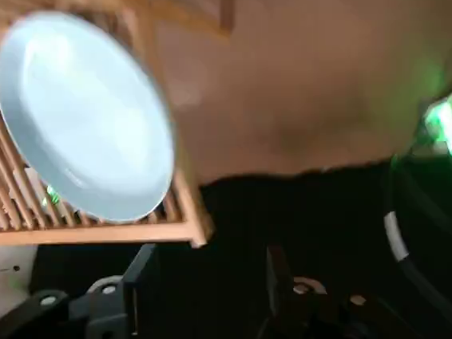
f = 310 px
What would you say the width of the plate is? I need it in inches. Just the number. 6.8
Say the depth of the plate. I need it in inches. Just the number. 10.5
